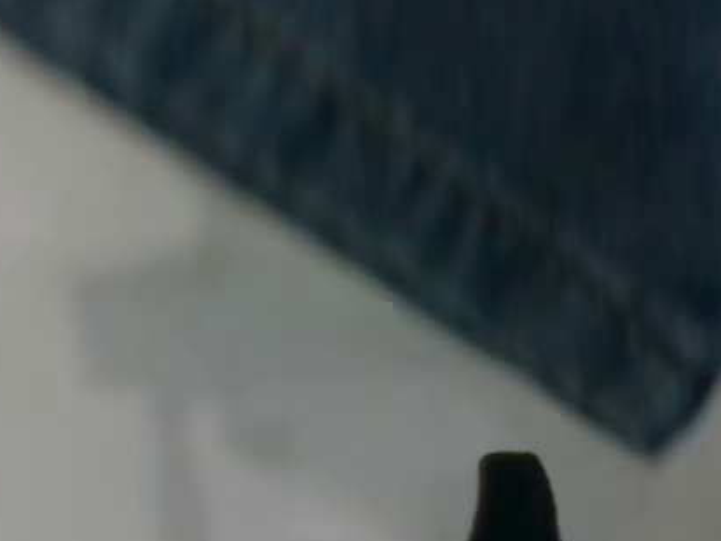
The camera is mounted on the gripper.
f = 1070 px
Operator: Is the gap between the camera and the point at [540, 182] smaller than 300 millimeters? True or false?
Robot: true
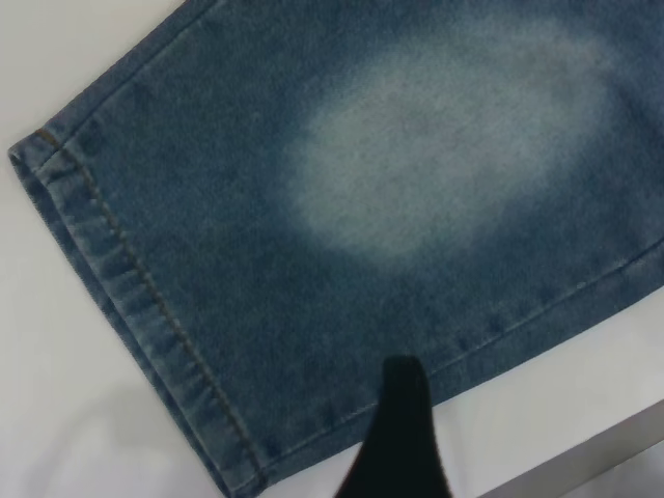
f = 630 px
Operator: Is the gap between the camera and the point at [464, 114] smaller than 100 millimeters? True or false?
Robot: false
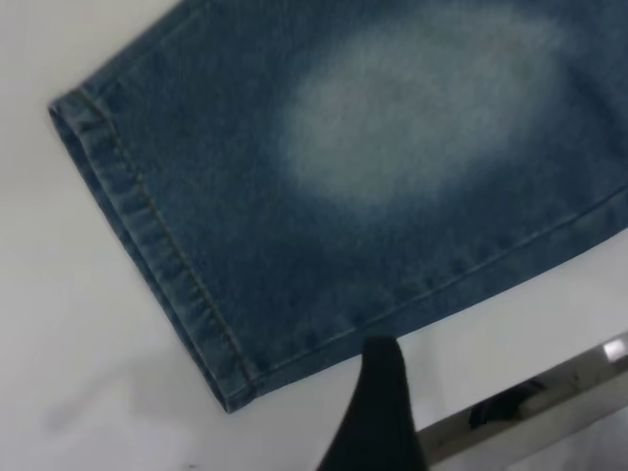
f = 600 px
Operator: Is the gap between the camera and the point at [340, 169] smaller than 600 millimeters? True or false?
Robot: true
